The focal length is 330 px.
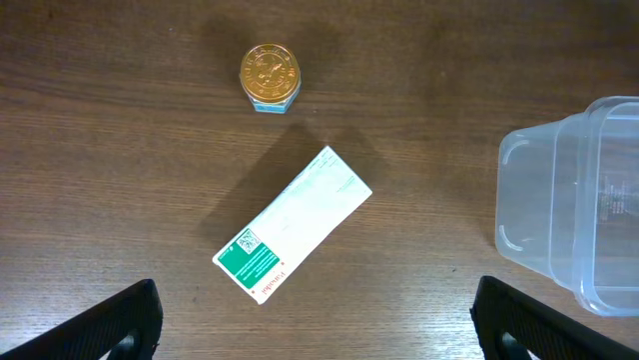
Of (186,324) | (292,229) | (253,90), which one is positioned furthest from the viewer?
(186,324)

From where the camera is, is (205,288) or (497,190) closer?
(205,288)

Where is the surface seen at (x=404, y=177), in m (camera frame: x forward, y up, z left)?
(0.282, 0.003, -0.073)

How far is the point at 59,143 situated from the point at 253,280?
18.5 cm

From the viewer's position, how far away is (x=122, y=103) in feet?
0.836

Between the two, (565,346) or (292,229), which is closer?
(565,346)

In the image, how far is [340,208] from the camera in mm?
246

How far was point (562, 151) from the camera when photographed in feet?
0.705

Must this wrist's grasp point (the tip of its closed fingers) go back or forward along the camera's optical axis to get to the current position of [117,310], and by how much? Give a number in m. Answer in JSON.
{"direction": "back", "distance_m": 0.020}

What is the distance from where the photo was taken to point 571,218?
20.6 cm

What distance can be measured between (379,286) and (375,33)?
0.218m

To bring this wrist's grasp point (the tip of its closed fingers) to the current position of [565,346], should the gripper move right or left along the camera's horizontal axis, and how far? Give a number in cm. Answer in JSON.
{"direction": "right", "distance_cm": 4.8}

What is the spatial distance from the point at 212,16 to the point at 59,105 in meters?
0.138

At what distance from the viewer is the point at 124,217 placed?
25.6 centimetres

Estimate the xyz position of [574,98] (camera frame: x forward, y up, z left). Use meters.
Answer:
(0.299, 0.077, -0.237)

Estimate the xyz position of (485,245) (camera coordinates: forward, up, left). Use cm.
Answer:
(29.2, -5.8, -14.9)

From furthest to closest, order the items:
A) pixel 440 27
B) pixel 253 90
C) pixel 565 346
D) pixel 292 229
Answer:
pixel 440 27
pixel 292 229
pixel 253 90
pixel 565 346

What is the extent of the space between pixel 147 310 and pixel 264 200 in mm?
182

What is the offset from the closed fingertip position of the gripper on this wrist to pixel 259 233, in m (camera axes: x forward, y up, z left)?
(0.144, -0.005, 0.045)

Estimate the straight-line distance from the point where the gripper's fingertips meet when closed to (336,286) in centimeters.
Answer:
19.1

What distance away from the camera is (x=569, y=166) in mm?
207

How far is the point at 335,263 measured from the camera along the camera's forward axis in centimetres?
27.7

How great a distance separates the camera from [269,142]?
26.8 centimetres

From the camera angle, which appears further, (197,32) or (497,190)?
(497,190)

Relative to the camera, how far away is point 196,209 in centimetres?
26.2

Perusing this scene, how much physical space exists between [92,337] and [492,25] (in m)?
0.347

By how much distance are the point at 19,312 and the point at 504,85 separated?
0.443 m
